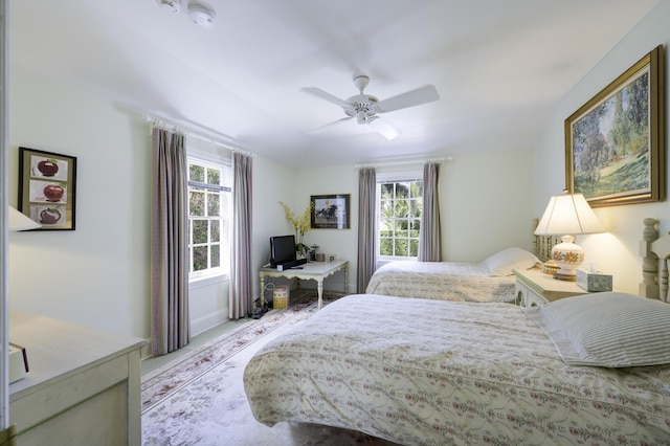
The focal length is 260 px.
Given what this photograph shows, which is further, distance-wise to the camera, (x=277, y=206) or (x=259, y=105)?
(x=277, y=206)

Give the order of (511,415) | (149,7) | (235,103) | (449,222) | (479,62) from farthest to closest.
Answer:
(449,222) > (235,103) > (479,62) > (149,7) > (511,415)

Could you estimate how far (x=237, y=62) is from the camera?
207 cm

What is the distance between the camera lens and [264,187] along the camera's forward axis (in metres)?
4.11

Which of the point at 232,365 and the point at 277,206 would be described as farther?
the point at 277,206

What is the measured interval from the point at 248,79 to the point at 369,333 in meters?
2.27

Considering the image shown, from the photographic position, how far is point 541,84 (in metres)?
2.40

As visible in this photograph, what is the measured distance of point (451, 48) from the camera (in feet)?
6.28

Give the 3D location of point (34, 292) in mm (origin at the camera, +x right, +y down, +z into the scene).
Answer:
(-1984, 459, 1742)

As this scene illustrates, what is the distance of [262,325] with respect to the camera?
3.21 m

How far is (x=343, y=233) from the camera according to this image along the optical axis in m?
4.73

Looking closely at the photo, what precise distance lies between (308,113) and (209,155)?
126cm

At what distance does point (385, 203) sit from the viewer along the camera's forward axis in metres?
4.61

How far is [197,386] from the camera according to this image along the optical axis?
78.2 inches

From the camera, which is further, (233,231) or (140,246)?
(233,231)

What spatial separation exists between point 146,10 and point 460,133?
3421mm

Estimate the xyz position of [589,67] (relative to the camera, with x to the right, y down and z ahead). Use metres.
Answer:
(2.04, -1.25, 2.12)

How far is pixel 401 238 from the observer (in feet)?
14.8

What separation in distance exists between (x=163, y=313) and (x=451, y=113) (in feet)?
11.9

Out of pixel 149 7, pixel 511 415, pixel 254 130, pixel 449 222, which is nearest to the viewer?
pixel 511 415

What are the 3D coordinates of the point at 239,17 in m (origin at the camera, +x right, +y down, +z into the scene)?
(-0.59, -1.26, 1.62)

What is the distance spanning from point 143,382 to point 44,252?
115cm

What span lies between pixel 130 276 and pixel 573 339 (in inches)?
120
